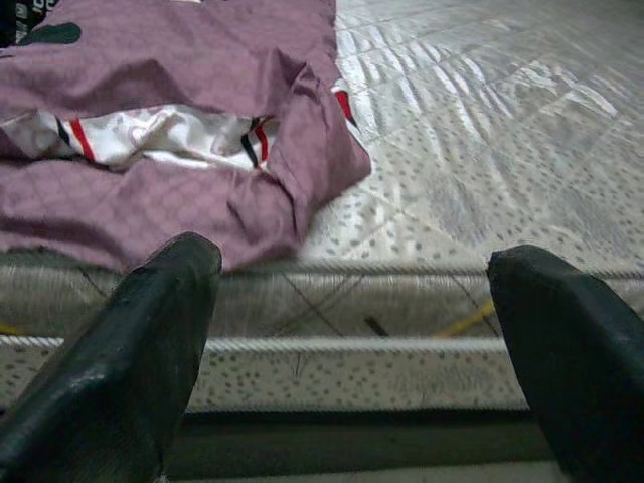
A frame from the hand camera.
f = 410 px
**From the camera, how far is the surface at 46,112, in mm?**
approx. 326 millimetres

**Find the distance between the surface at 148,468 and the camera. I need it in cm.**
approx. 6.8 centimetres

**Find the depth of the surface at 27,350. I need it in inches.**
approx. 13.0 inches

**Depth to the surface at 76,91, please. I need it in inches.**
approx. 13.2 inches

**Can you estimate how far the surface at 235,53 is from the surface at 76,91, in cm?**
approx. 14.6 centimetres

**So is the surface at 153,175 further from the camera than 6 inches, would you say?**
yes

